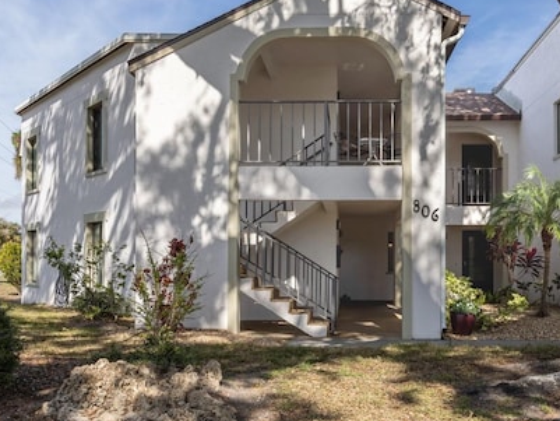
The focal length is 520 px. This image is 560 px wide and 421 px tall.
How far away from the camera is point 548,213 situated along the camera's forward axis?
1073 cm

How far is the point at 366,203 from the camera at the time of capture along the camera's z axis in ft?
37.0

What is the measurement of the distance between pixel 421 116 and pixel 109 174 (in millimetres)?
7327

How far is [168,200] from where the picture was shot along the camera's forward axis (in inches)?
410

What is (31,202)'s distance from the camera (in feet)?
54.2

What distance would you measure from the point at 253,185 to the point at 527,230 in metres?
6.09

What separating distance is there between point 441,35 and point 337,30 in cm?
198

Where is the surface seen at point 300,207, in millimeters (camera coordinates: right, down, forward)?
(457, -57, 10695)

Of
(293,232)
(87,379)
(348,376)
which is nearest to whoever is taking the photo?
(87,379)

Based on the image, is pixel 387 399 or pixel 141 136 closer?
pixel 387 399

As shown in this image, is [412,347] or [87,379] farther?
[412,347]

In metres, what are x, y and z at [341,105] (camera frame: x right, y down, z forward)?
(1.70, -2.86, 14.03)

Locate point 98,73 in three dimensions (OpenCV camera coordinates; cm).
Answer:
(-438, -335, 1330)

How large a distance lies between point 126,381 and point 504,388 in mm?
4007

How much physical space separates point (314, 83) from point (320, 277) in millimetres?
4476

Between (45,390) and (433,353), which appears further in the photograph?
(433,353)

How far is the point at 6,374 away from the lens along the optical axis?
559 centimetres

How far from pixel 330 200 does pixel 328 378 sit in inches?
158

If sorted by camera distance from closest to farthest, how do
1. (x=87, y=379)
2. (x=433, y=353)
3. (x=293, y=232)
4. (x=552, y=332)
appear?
1. (x=87, y=379)
2. (x=433, y=353)
3. (x=552, y=332)
4. (x=293, y=232)

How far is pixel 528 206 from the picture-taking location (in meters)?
11.1

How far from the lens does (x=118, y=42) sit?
12.2m

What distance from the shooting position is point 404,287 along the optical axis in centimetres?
923

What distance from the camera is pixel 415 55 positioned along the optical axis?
371 inches
